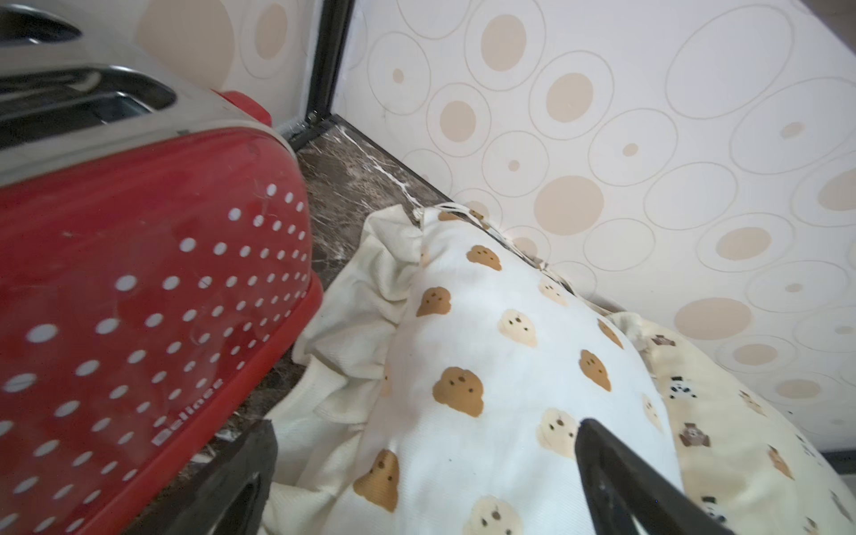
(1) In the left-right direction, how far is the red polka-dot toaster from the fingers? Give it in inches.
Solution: Should be 4.3 in left.
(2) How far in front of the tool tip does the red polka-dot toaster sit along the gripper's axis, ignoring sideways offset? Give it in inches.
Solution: Still 1.8 in.
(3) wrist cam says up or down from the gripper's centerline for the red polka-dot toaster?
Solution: Nudge it up.
